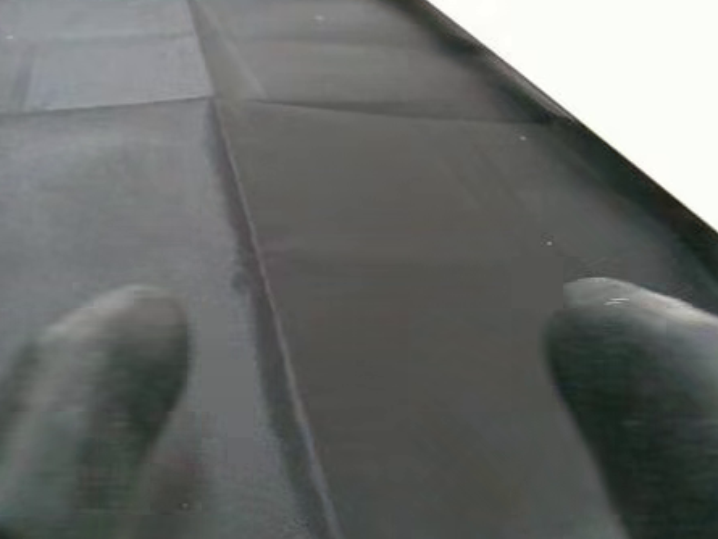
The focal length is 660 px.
<question>From the camera, how far is the spot at (83, 0)? No need to be exact.</question>
<answer>45 cm</answer>
<question>Which would the camera see as farther away: the spot at (39, 276) or the spot at (89, 488)?</question>
<answer>the spot at (39, 276)</answer>
<question>From where this photo was taken, how far away is the spot at (668, 344)? No need to be exact.</question>
<answer>8 cm</answer>
<question>in the picture how much farther away the spot at (494, 94) is than the spot at (302, 441)
No need to be exact.</question>
<answer>22 cm</answer>
<question>Checking: how far is the spot at (18, 247) from my camera right now? No need to be exact.</question>
<answer>22 cm</answer>
